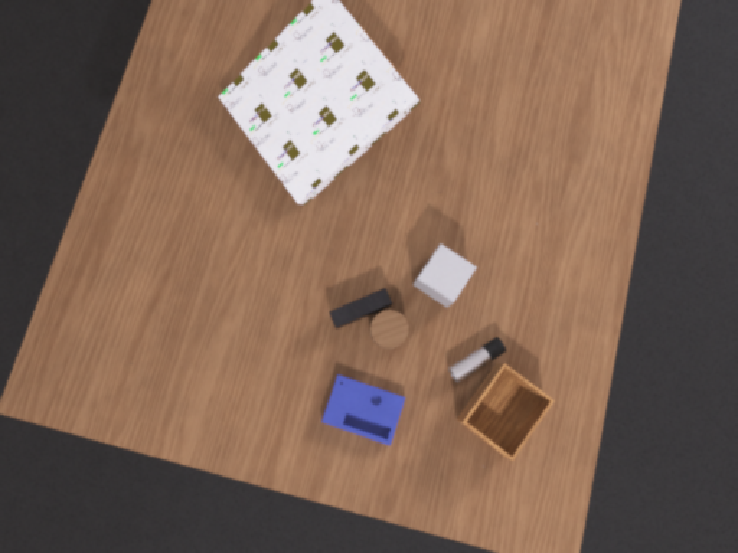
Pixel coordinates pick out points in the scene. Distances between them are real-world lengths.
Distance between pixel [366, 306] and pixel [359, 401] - 11.1 centimeters
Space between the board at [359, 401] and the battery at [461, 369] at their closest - 6.1 centimeters
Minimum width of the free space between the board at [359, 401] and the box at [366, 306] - 5.4 centimeters
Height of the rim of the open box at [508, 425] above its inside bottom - 3.8 centimeters
